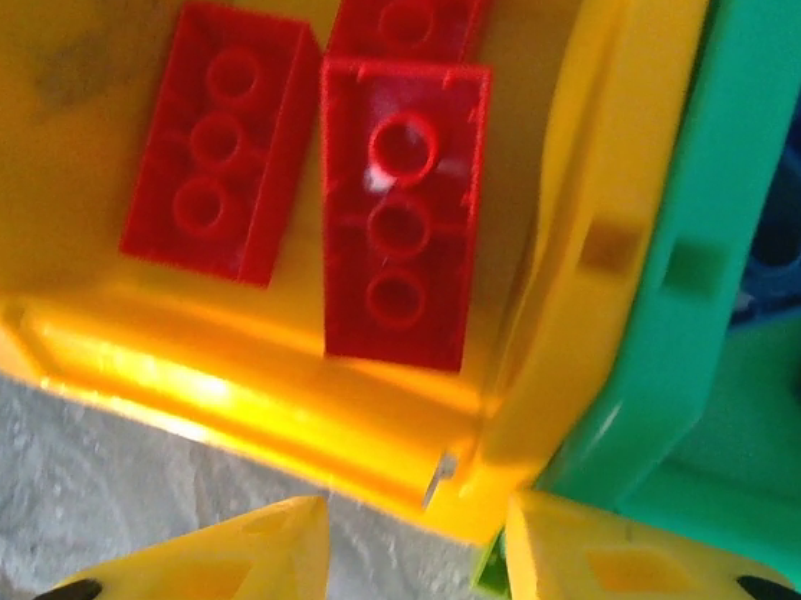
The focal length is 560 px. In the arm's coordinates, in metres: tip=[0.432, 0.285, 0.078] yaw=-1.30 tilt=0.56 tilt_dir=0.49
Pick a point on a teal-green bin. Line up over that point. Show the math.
Teal-green bin: at (698, 249)
Where the gripper would land: (427, 501)
Offset right in the image ~ 0.039 m
Offset up in the image ~ 0.038 m
Image right, in the arm's axes = (cos(yaw), sin(yaw)) = (cos(-1.30), sin(-1.30)) = (0.267, -0.964)
Image up, in the arm's axes = (-sin(yaw), cos(yaw)) = (0.964, 0.267)
Move = offset right * image right + offset up * image up = 0.039 * (0.267, -0.964) + 0.038 * (0.964, 0.267) = (0.047, -0.027) m
New position = tip + move = (0.432, 0.285) + (0.047, -0.027) = (0.479, 0.258) m
Distance to move = sqrt(0.047**2 + (-0.027)**2) = 0.054 m
Lined up to begin with (within 0.02 m)? 0.054 >= 0.02, so no
